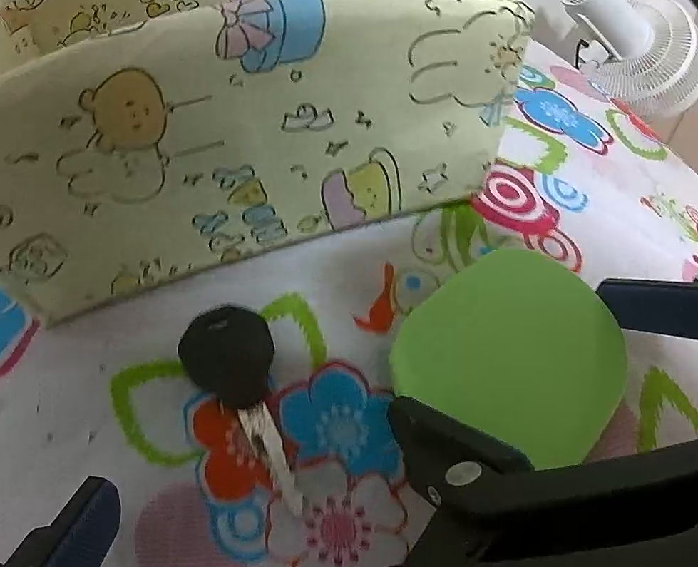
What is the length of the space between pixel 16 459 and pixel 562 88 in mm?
420

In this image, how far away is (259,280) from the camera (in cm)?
15.9

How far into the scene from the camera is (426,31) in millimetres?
112

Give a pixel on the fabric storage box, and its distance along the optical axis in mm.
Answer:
(214, 160), 118 mm

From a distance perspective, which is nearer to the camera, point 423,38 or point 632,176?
point 423,38

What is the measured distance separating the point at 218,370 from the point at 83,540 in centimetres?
7.0

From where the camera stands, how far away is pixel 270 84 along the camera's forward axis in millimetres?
107

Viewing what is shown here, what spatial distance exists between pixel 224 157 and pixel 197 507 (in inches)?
4.02

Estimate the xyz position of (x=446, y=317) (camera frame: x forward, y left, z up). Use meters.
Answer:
(0.137, -0.031, -0.010)

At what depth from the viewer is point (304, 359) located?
14.2cm

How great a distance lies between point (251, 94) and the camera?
10.6 cm

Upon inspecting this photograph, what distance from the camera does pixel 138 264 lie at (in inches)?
5.38

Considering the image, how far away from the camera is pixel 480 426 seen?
0.119 m

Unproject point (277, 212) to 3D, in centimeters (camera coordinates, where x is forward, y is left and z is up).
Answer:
(14.7, 2.4, 2.5)

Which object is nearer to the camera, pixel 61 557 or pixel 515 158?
pixel 61 557

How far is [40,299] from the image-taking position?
0.409 ft

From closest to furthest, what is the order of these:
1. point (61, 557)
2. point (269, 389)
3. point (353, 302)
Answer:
point (61, 557), point (269, 389), point (353, 302)

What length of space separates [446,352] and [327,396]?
40mm
